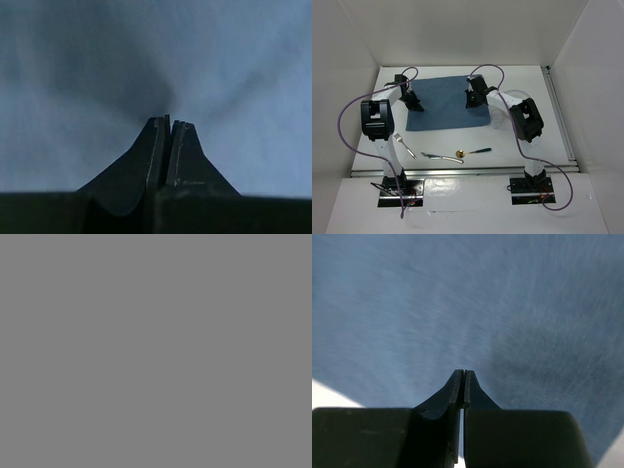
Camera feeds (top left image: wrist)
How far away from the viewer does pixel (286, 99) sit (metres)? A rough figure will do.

0.20 metres

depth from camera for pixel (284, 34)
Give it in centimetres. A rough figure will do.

17 centimetres

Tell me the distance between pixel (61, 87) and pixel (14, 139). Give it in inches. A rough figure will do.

1 inch

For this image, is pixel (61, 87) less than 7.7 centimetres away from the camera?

no

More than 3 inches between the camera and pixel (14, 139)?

yes

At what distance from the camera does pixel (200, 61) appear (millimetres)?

161 millimetres

